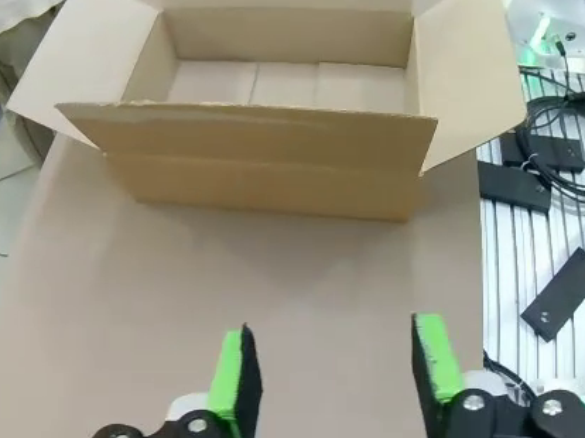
Question: Please report the distance between the lens and the point at (342, 338). In metres, please.
Answer: 0.542 meters

Question: Distance from the point at (540, 30) to the point at (3, 10), in metres?
Answer: 1.142 meters

Question: Checking: how far is the point at (3, 10) from my camera right now, in metres?
Answer: 0.968 meters

Question: how far away is the point at (267, 197) from the camera in this shot
In metres, please.
Answer: 0.580 meters

Question: For this photo, is the point at (540, 30) or the point at (457, 353) closer to the camera?
Answer: the point at (457, 353)

Question: Tell me if the point at (30, 413) is nearer to the camera than 0.34 meters.
Answer: no

